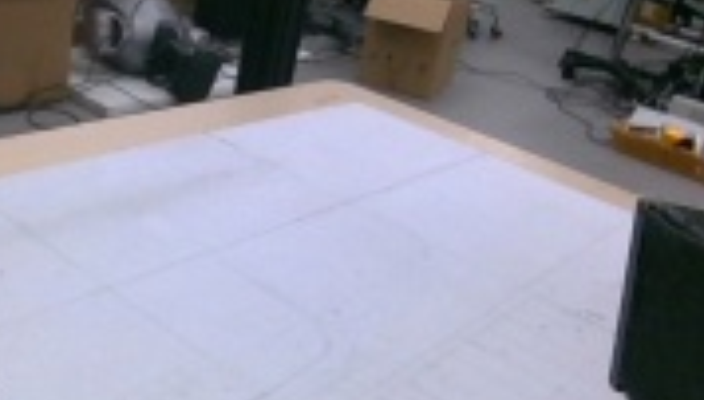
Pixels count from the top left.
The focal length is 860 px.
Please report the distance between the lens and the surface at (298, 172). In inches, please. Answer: 23.5 inches
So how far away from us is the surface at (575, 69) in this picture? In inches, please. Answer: 149.1 inches
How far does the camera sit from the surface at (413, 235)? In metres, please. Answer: 0.544 metres
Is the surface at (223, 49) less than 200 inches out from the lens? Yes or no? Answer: yes
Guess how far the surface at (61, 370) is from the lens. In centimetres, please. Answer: 34.1 centimetres
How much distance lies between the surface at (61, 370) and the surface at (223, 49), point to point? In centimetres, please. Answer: 240.1 centimetres
